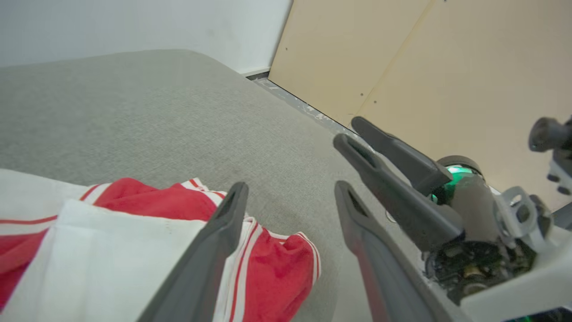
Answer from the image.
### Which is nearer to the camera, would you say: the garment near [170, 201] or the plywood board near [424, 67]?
the garment

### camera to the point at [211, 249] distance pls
~6.7 cm

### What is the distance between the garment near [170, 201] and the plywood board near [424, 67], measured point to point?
~120.0 cm

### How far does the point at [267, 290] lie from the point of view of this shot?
~15.9 cm

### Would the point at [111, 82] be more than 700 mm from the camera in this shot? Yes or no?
no

